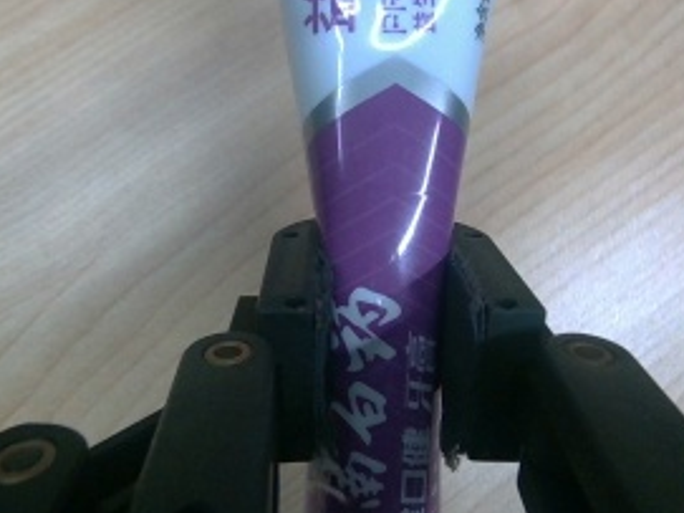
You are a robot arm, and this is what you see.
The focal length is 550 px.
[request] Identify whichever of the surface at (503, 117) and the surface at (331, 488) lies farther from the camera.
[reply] The surface at (503, 117).
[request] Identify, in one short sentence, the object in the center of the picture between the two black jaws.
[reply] It is a tube that looks like toothpaste.
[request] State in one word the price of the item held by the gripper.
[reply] Unknown
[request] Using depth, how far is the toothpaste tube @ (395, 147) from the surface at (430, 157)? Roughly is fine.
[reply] 6mm.
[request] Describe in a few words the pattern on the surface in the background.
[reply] Light wood grain
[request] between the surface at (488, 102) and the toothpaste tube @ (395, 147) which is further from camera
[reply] The surface at (488, 102).
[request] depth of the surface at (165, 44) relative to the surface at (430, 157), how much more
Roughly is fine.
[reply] 79mm.
